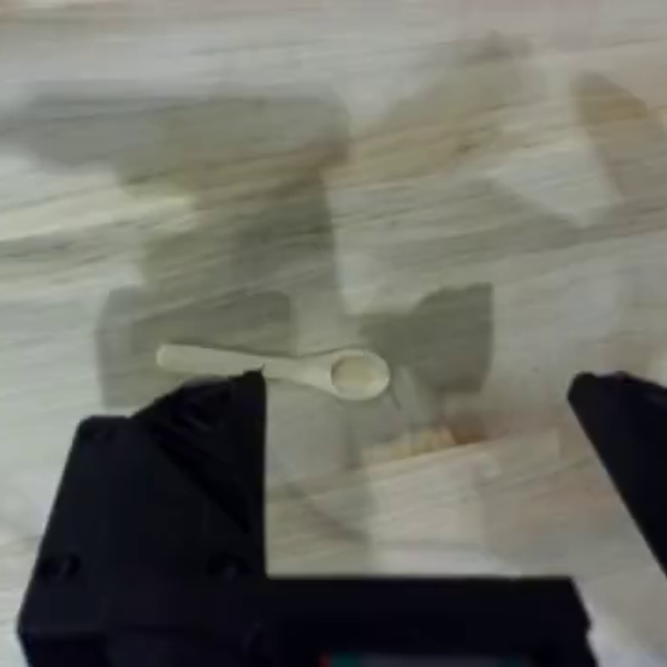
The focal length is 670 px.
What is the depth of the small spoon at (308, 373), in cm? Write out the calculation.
Physical size ≈ 10.9 cm
Opposite edges: (165, 370), (389, 375)
Size in the image = √((389 - 165)² + (375 - 370)²) = 224 px
Depth = focal length × physical size / size in the image = 670 × 10.9 / 224 = 32.6 cm
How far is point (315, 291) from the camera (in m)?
0.323
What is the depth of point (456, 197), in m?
0.326
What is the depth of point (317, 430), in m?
0.335
